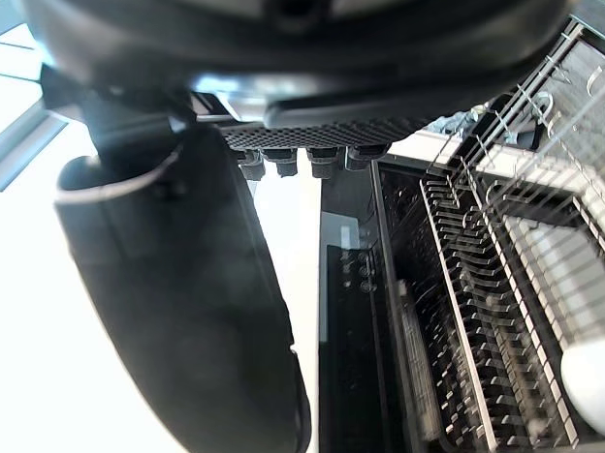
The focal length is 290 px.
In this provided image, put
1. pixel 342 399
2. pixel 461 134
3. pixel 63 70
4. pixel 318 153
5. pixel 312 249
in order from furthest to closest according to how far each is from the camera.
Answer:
pixel 461 134 > pixel 312 249 > pixel 342 399 > pixel 318 153 > pixel 63 70

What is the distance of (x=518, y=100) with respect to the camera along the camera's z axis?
0.433 metres

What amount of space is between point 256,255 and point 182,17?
4.3 centimetres

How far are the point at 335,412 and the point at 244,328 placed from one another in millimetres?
280

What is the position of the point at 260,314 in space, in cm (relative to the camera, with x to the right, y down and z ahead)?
(-1.0, 2.0, 6.6)

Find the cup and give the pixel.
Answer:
(585, 379)

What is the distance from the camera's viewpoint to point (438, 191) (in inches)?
22.14

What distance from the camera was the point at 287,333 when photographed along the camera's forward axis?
0.074 metres

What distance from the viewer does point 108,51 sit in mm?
43

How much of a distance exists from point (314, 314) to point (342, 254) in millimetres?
114

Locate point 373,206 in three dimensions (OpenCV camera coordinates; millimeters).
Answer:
(119, -33, 488)

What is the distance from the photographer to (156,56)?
44 mm

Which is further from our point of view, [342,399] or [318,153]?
[342,399]

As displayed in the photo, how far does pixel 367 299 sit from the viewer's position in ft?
1.234

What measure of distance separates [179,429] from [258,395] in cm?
1.7

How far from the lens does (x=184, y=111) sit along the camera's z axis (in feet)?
0.177

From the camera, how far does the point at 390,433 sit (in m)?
0.288

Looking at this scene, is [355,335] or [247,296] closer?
[247,296]
